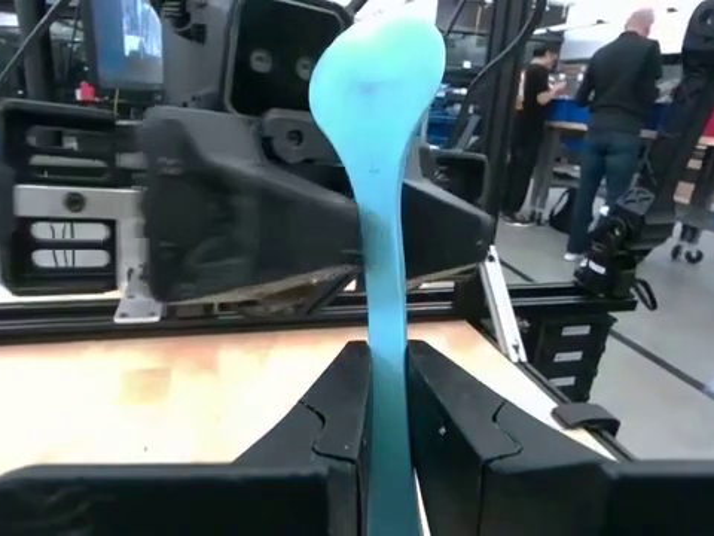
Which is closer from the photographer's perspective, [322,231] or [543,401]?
[322,231]

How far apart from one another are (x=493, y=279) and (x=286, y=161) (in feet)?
1.637

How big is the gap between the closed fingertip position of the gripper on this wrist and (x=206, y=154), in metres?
0.070

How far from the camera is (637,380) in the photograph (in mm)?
2200

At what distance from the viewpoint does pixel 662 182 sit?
0.653 m

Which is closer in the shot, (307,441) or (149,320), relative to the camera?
(307,441)

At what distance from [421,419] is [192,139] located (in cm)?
9.3

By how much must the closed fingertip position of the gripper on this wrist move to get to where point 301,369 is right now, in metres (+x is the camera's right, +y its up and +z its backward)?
(-0.065, -0.087, -0.396)

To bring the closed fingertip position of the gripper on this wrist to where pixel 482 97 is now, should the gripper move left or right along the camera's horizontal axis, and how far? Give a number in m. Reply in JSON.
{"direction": "right", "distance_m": 0.140}

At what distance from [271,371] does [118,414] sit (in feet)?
0.492

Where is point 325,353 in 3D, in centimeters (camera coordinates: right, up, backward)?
(-3.7, -9.6, -54.1)

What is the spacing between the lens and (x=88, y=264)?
15.1 cm

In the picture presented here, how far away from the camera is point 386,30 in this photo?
0.102m

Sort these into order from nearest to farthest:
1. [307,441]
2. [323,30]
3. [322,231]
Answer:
[307,441] → [322,231] → [323,30]

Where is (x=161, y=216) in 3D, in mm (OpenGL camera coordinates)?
(-54, 14, -131)

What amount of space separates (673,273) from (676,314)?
2.843ft

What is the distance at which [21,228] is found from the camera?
0.450 feet

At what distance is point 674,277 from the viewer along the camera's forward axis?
11.664 ft

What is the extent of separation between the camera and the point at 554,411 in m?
0.462

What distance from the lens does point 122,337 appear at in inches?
20.91

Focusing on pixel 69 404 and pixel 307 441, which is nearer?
pixel 307 441

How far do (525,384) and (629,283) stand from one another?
324 mm

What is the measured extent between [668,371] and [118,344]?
2498 millimetres

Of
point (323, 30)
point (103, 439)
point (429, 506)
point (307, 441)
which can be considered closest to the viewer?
point (307, 441)

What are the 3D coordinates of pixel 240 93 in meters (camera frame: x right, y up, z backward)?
(-0.044, 0.066, -0.181)

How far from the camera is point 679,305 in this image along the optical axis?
9.987ft

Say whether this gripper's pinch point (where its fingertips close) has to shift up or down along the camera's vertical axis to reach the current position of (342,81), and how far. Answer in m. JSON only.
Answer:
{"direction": "up", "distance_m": 0.061}
